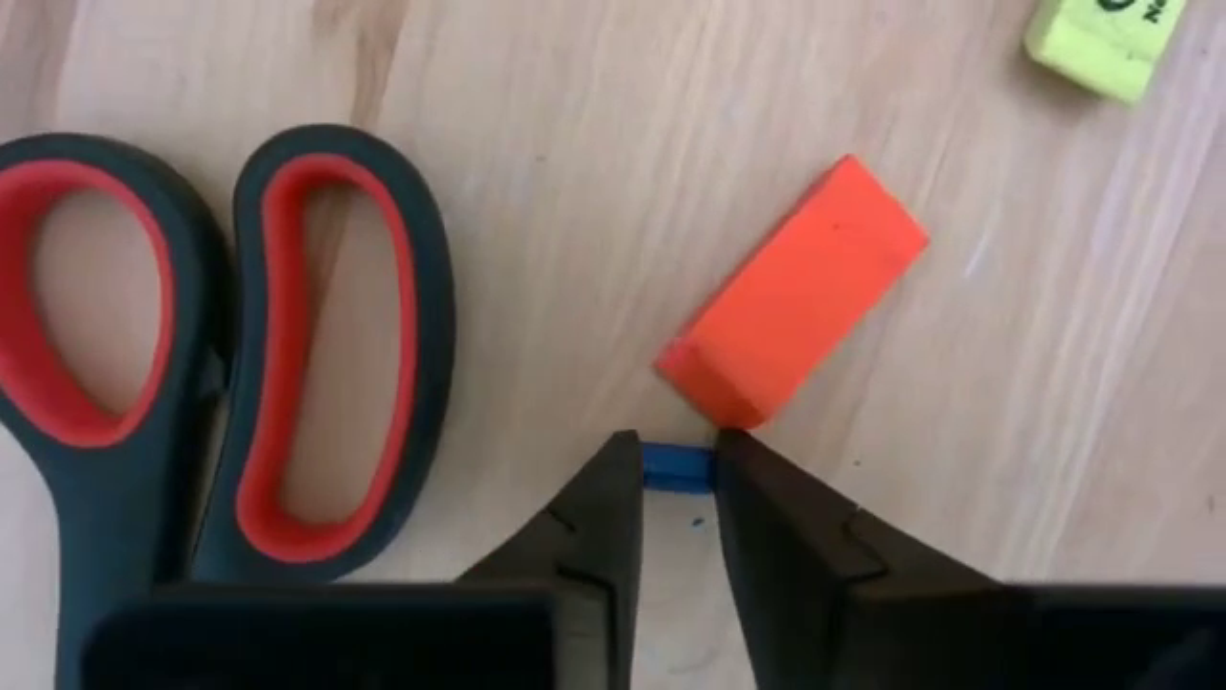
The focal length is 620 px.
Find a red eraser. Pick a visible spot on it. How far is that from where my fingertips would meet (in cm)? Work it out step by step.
Where the fingertips would meet: pixel (675, 454), depth ≈ 10.9 cm
Red eraser: pixel (795, 288), depth ≈ 9.7 cm
Ahead = object depth - fingertip depth = 9.7 - 10.9 = -1.2 cm
Right of the fingertips ≈ 1.8 cm
Down from the fingertips ≈ -2.8 cm
Straight-line distance = √(ahead² + right² + down²) = √((-1.2)² + 1.8² + (-2.8)²) = 3.5 cm
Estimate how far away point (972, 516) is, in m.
0.107
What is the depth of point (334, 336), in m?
0.097
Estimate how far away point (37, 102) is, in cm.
9.1
